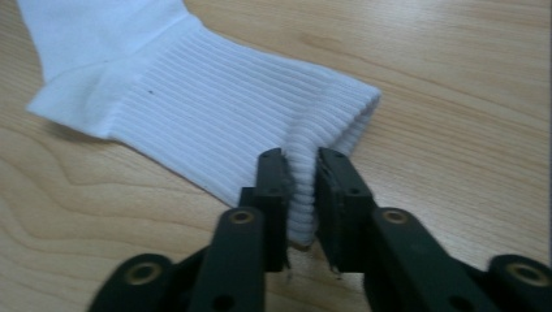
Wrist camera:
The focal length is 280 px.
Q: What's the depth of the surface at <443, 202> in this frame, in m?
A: Close to 0.114 meters.
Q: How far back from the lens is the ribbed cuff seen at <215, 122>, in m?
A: Somewhere near 0.114 meters.
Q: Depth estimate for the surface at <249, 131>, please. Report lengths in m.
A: Roughly 0.109 meters from the viewpoint.
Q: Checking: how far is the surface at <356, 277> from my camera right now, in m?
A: Close to 0.105 meters.
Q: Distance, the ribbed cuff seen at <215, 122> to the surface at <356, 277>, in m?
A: Roughly 0.080 meters in a straight line.
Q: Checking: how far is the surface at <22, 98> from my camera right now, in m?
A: Estimated at 0.144 meters.
